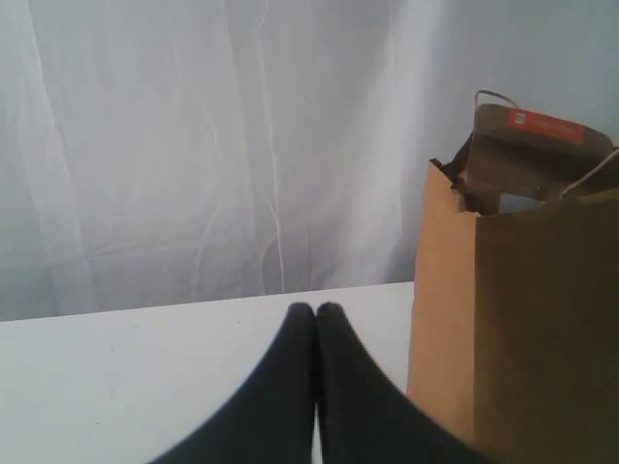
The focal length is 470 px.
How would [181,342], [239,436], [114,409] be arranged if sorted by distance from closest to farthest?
[239,436] → [114,409] → [181,342]

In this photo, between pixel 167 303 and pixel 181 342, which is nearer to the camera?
pixel 181 342

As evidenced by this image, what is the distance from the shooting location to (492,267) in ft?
0.81

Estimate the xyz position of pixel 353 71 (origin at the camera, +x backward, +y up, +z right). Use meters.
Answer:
(-0.727, 0.212, 0.069)

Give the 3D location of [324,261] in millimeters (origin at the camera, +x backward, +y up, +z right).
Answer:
(-819, -89, 28)

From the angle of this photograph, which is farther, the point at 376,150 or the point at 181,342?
the point at 376,150

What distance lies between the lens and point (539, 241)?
0.25 m

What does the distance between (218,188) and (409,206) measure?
1.049ft

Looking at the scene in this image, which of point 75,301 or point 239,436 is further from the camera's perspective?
point 75,301

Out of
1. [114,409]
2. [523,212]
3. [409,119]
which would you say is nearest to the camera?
[523,212]

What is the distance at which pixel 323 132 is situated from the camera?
75.1cm

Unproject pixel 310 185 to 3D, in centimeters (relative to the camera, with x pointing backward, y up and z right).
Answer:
(-77.5, 4.0, 0.4)

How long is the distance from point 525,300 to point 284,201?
545 mm

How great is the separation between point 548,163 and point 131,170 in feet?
2.04

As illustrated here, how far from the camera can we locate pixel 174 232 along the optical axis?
76.9cm

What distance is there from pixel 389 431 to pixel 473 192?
0.21 metres

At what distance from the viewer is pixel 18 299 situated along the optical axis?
772 mm

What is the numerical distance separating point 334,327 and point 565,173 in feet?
0.69

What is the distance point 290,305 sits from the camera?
27.68 inches

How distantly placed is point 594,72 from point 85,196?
0.82 meters

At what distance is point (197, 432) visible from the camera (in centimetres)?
6.7

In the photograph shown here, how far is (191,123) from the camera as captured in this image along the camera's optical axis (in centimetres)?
72.0

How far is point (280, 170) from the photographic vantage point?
761mm
